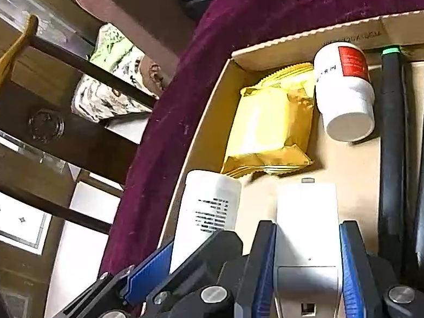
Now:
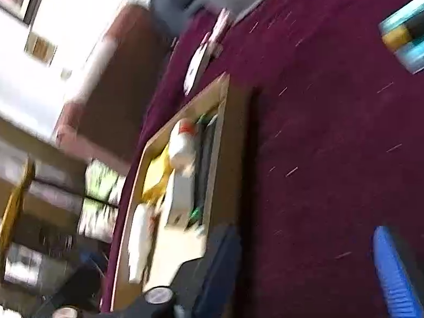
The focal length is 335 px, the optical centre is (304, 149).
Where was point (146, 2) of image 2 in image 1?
out of view
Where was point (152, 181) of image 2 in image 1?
[254, 138]
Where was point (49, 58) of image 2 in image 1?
out of view
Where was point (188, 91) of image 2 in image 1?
out of view
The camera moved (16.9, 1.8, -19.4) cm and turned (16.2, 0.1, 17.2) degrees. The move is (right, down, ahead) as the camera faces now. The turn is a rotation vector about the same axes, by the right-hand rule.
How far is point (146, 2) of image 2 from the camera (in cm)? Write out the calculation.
In image 1: out of view, so can't triangulate
Estimated depth: about 170.5 cm
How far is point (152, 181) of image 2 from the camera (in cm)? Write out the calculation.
In image 1: (254, 138)
Lens distortion: too large to triangulate
Estimated depth: about 39.2 cm
